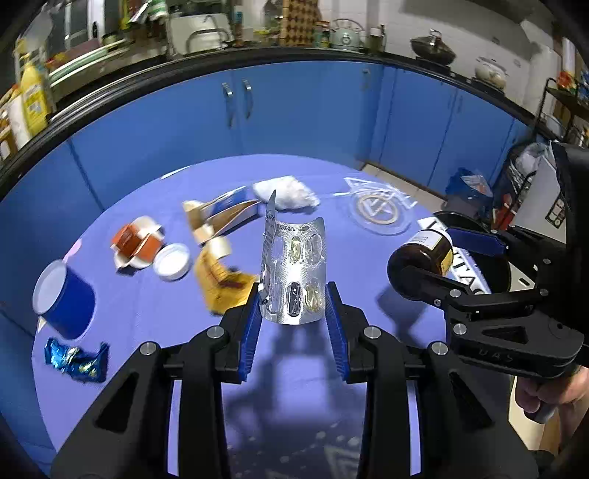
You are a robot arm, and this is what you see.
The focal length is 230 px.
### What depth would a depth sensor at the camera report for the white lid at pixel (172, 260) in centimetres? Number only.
21.2

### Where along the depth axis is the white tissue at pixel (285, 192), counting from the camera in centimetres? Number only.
26.0

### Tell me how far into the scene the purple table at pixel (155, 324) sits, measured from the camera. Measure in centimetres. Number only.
17.0

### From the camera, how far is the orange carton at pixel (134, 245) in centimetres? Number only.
20.9

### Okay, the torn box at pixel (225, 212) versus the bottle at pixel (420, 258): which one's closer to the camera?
bottle

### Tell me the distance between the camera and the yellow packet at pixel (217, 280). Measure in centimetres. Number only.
16.8

